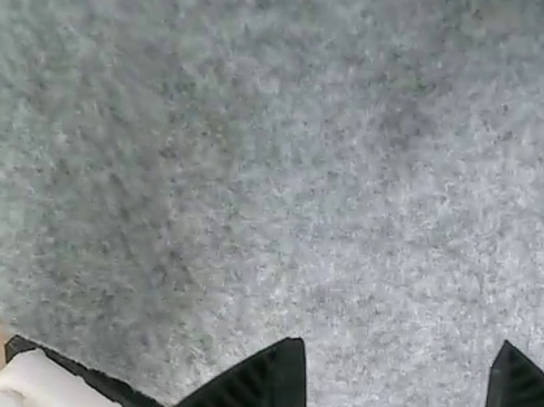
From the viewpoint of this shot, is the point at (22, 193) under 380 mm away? yep
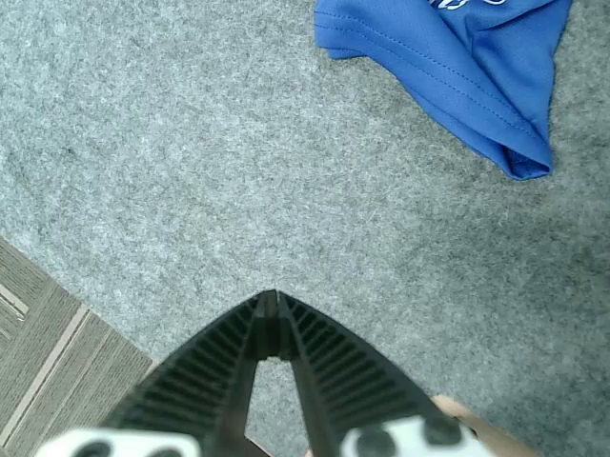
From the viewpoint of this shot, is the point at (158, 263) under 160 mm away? nope
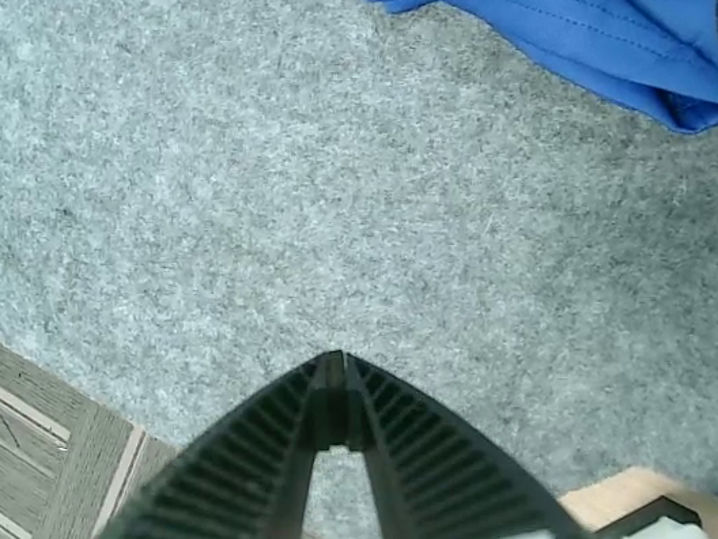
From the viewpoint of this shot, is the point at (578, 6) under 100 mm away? nope
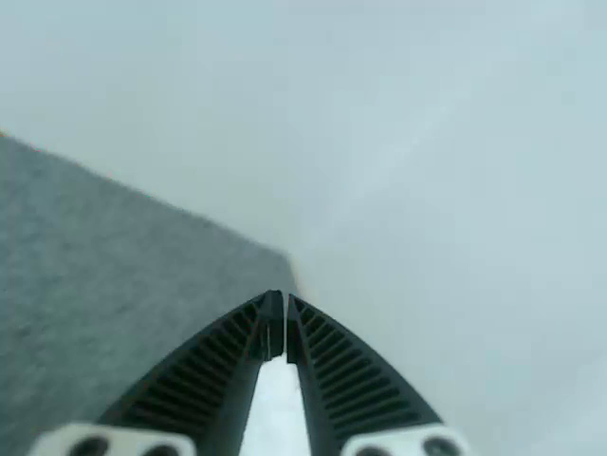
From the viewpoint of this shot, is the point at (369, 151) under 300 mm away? nope
